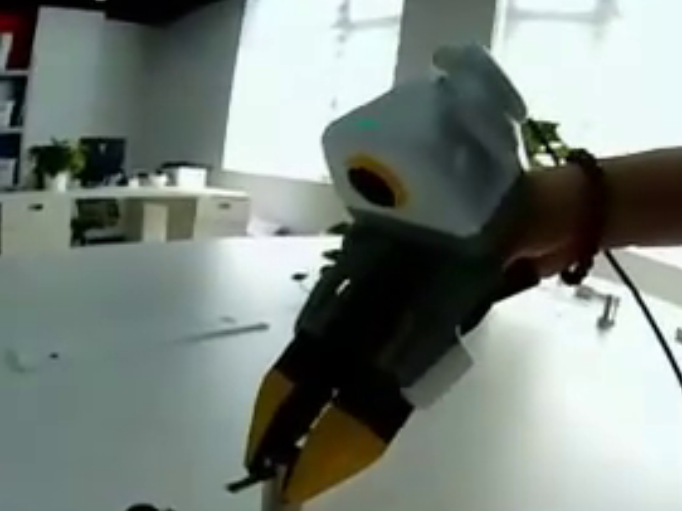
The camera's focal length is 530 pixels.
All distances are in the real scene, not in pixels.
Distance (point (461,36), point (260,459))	3014 mm
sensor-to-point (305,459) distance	205 mm
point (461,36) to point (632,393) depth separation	2217 mm
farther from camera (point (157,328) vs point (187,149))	Point (187,149)
